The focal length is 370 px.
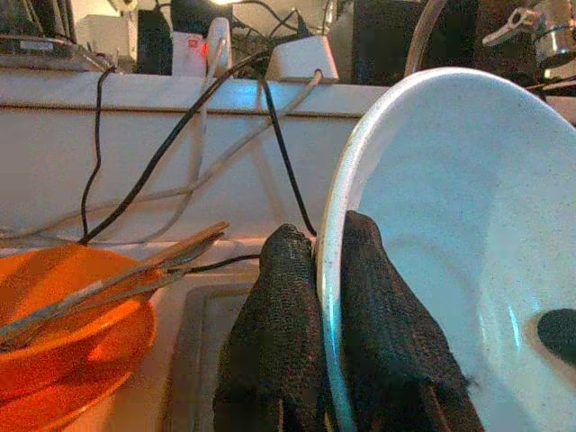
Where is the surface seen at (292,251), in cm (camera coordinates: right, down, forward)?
(0.1, 0.7, 8.0)

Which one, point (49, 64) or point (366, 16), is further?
point (366, 16)

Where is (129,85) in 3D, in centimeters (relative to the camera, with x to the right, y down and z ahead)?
(-17.7, -14.9, 40.4)

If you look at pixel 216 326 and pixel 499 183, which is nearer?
pixel 499 183

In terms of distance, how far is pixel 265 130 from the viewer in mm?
467

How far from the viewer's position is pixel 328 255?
7.2 cm

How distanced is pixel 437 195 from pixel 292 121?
340mm

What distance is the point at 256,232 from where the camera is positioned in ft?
1.625

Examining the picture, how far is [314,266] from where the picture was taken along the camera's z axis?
0.078 metres

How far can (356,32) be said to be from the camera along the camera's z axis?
0.567 metres

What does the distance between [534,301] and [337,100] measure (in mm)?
355

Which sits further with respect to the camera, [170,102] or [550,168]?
[170,102]

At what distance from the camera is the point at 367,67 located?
57.5 cm

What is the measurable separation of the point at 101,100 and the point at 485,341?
16.55 inches

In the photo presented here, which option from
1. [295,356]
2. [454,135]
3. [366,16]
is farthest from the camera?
[366,16]

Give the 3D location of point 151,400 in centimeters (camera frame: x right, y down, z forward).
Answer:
(-9.4, 12.3, 25.2)

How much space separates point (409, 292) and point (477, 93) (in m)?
0.095

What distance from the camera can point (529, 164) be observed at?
0.155 m

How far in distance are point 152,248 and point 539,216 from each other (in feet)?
1.371

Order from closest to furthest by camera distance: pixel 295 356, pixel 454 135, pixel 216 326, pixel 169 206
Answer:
pixel 295 356, pixel 454 135, pixel 216 326, pixel 169 206

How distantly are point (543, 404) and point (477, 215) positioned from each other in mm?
78

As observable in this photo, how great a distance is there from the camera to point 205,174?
0.461 meters

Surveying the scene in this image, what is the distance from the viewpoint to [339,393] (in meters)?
0.064
